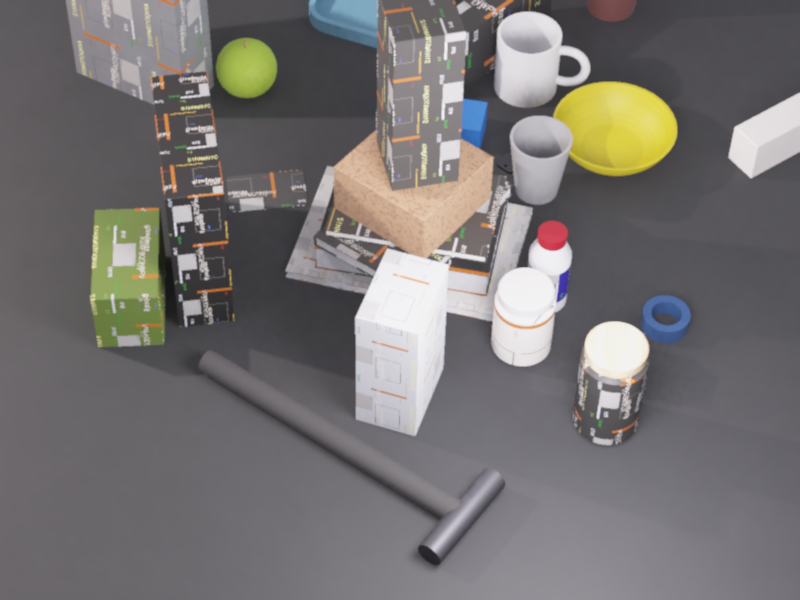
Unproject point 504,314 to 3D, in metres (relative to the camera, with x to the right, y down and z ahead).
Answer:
(0.105, 0.015, 1.969)

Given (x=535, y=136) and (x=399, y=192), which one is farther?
(x=535, y=136)

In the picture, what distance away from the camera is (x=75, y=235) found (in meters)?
2.129

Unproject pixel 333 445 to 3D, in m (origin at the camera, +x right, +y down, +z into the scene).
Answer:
(-0.066, 0.143, 1.932)

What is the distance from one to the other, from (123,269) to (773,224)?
712 millimetres

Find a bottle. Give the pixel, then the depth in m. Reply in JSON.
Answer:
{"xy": [552, 258], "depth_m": 2.007}

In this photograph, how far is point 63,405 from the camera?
198.2cm

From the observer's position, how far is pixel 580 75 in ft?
7.369

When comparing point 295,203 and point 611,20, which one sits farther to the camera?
point 611,20

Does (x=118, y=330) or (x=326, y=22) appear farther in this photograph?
(x=326, y=22)

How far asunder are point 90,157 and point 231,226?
0.193m

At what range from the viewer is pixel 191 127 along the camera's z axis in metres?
1.959

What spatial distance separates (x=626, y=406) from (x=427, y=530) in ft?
0.748

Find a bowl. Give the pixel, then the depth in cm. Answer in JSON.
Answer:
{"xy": [617, 127], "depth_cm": 224.0}

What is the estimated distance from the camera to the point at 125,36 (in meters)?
2.195

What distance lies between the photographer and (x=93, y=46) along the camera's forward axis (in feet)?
7.343

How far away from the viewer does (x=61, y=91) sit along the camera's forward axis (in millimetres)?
2270

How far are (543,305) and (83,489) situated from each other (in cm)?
48.9

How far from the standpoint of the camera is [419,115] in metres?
1.923
